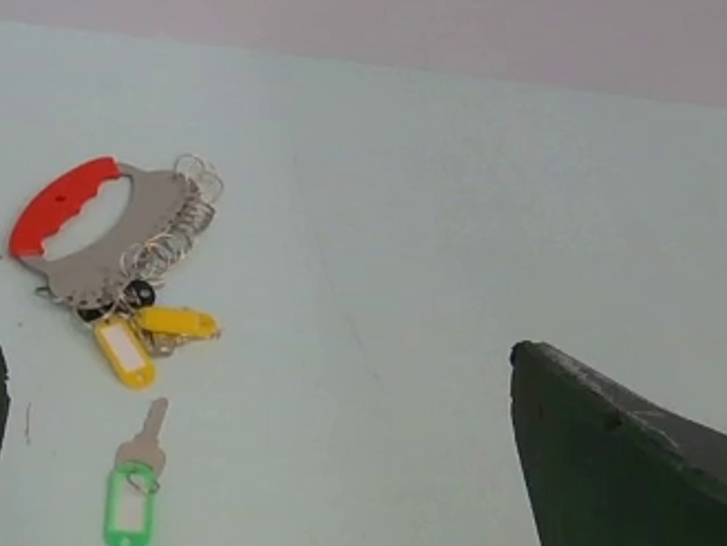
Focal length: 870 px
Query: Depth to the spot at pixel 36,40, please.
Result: 67.2 centimeters
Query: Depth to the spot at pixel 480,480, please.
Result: 50.6 centimeters
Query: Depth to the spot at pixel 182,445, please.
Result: 46.2 centimeters
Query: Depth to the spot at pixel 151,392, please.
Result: 47.8 centimeters
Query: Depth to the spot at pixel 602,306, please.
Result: 64.5 centimeters
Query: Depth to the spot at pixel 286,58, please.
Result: 75.6 centimeters
